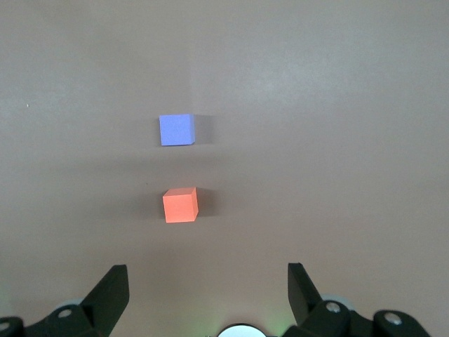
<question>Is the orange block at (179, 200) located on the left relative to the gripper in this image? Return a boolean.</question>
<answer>True</answer>
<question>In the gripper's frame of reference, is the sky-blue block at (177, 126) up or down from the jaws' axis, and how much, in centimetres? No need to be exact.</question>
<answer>Move the gripper 10 cm up.</answer>
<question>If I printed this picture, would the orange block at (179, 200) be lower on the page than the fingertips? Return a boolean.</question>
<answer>False.</answer>
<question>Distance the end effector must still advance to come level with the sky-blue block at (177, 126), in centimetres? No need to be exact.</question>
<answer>39 cm ahead.</answer>
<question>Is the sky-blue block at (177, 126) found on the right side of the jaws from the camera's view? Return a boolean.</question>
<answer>False</answer>
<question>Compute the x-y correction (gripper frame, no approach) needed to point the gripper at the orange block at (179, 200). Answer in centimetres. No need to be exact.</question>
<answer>You'd move 8 cm left and 5 cm down.</answer>
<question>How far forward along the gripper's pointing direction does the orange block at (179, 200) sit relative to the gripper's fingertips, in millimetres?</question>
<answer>About 404 mm.</answer>
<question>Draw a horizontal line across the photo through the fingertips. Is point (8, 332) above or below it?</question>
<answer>In the photo, point (8, 332) is below the fingertips.</answer>
